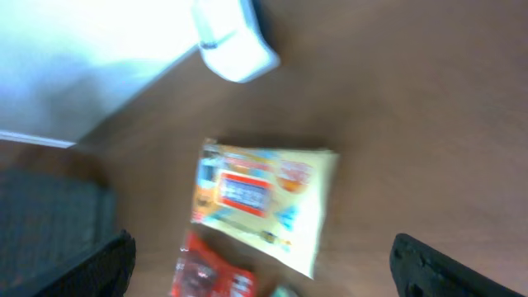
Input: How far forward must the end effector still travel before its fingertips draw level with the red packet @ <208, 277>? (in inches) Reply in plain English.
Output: The along-axis distance from the fingertips to the red packet @ <208, 277> works out to 7.2in.
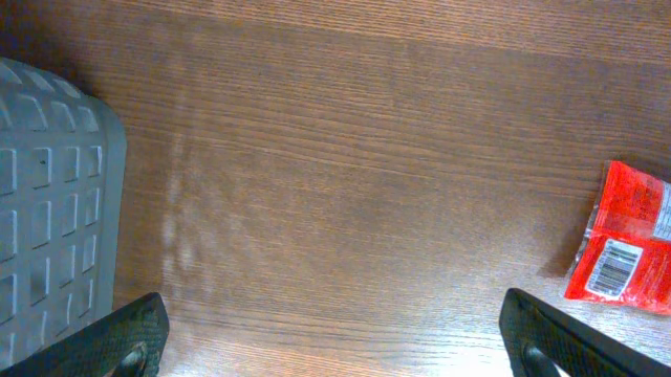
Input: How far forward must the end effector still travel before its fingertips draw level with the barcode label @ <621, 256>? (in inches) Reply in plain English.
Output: The along-axis distance from the fingertips to the barcode label @ <621, 256> works out to 5.5in.
